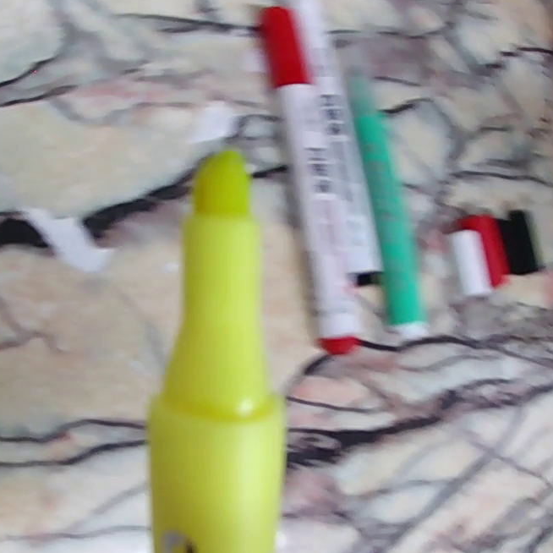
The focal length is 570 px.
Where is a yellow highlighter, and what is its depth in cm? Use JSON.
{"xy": [216, 431], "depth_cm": 4.9}
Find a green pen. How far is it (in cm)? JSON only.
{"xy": [407, 323], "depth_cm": 22.6}
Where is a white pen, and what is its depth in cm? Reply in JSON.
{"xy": [310, 161], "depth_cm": 20.6}
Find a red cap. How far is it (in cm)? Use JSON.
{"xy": [280, 37], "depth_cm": 20.7}
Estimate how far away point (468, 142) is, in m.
0.280
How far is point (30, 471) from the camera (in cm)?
16.3
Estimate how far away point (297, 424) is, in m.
0.209
